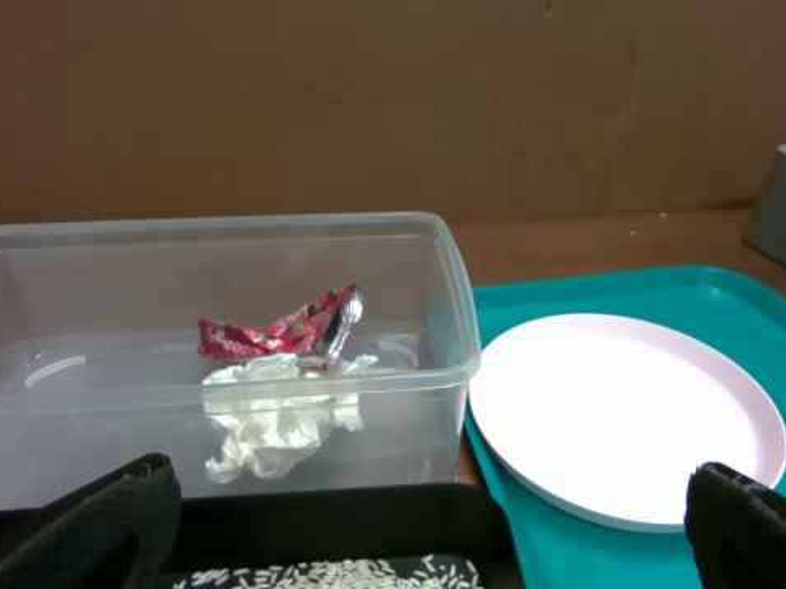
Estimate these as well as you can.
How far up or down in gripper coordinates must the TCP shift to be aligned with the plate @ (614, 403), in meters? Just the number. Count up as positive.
-0.143
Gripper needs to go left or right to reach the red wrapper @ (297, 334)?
left
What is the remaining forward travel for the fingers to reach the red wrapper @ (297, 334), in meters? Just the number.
0.219
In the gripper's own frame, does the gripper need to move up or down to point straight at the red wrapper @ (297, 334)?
down
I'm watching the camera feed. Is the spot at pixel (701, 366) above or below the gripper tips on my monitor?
above
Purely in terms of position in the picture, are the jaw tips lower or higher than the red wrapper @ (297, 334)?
lower
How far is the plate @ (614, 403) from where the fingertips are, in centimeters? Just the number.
27.9
